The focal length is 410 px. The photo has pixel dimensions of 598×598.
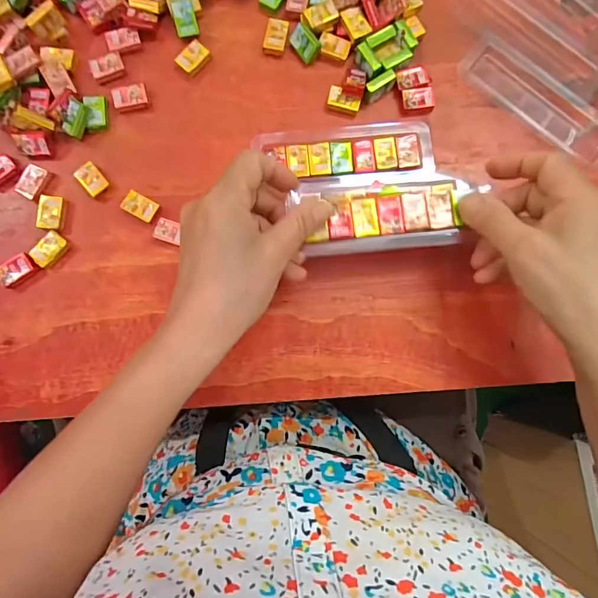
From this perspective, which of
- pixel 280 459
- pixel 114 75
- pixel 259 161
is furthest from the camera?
pixel 114 75

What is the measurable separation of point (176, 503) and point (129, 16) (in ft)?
1.19

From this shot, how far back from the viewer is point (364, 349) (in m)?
0.31

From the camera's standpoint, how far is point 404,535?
8.88 inches

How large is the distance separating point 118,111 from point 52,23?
8.0cm

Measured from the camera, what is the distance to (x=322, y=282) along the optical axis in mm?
316

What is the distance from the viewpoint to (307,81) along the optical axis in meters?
0.34

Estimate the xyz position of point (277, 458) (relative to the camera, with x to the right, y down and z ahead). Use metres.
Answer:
(-0.015, 0.112, 0.289)

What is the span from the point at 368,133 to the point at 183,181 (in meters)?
0.15

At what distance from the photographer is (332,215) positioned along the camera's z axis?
0.28 m

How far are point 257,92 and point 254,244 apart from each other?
0.17m

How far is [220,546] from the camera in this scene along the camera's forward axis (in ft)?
0.69

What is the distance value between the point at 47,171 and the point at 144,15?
144mm

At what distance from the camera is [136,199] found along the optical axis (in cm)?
31.3

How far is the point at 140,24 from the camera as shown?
1.060 feet

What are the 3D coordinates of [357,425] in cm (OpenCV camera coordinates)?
(4.9, 10.7, 34.6)

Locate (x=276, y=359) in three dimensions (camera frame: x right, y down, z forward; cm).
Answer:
(-1.7, 4.6, 31.2)

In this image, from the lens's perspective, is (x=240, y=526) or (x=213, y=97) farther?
(x=213, y=97)

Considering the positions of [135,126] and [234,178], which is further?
[135,126]

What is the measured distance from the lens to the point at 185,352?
222 mm

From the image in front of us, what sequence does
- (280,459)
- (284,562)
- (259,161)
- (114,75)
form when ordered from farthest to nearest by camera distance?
1. (114,75)
2. (280,459)
3. (259,161)
4. (284,562)

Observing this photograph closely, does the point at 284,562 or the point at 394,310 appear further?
the point at 394,310

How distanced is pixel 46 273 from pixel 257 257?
18.6cm
